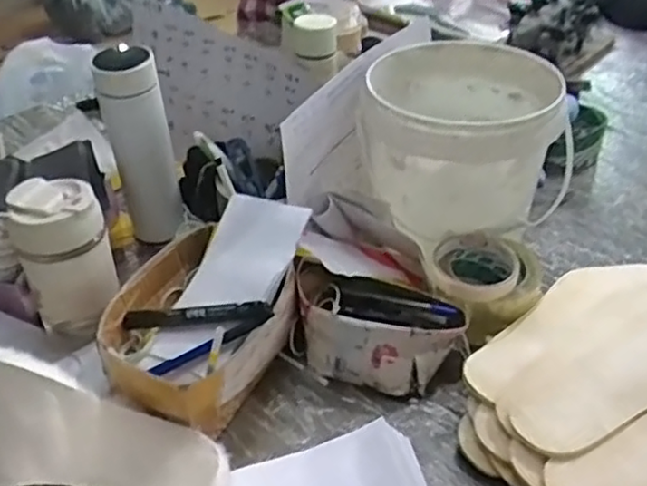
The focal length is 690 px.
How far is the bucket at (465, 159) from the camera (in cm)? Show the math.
Edge pixels: (359, 142), (572, 142)
True span ~ 23.7 cm
Span in pixels = 572 - 359 = 213 px
Depth = focal length * true span / span in pixels = 690 * 23.7 / 213 = 76.8 cm
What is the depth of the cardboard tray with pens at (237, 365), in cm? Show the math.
Edge pixels: (213, 228), (109, 384)
True span ~ 17.4 cm
Span in pixels = sqrt((213 - 109)**2 + (384 - 228)**2) = 187 px
Depth = focal length * true span / span in pixels = 690 * 17.4 / 187 = 64.2 cm
